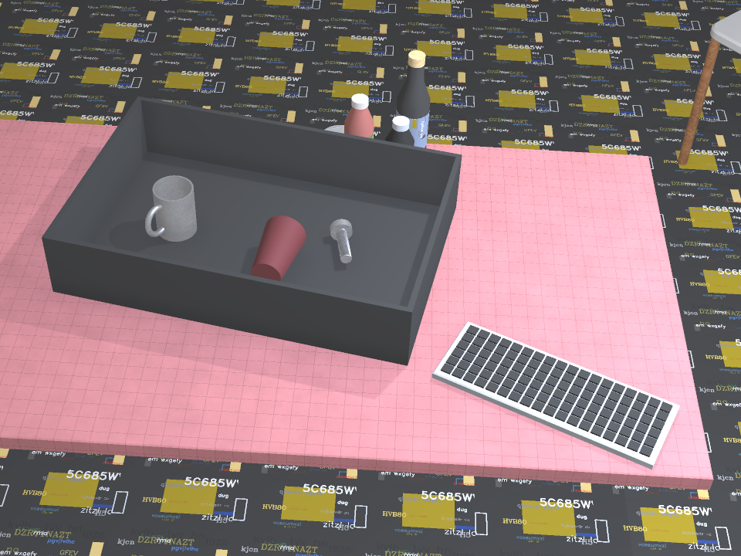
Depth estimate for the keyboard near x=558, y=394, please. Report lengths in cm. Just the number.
180
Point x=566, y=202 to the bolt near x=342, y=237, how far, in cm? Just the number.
44
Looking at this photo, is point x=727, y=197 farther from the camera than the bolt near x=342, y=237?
Yes.
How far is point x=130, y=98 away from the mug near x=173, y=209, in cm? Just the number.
177
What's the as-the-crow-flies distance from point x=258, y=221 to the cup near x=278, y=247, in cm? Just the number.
16
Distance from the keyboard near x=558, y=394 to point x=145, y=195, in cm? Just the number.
83
